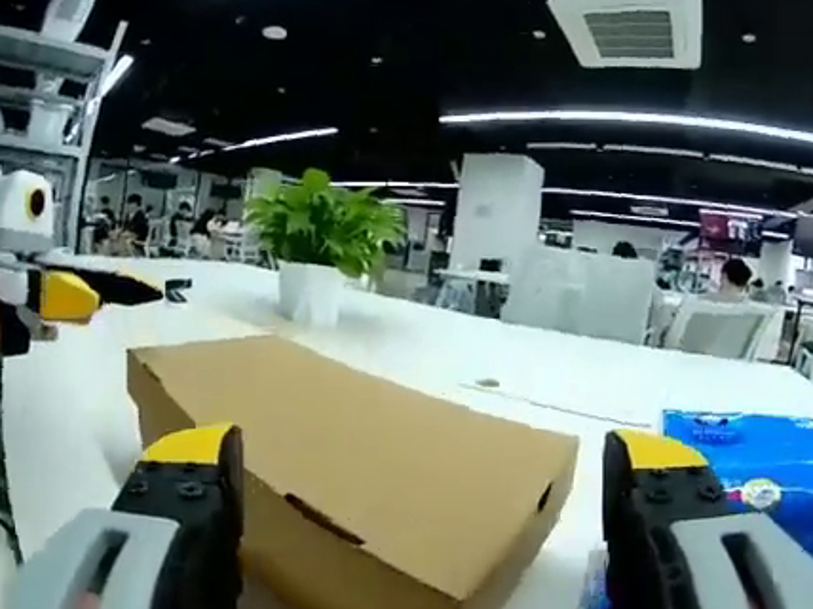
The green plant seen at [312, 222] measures 7 in across.
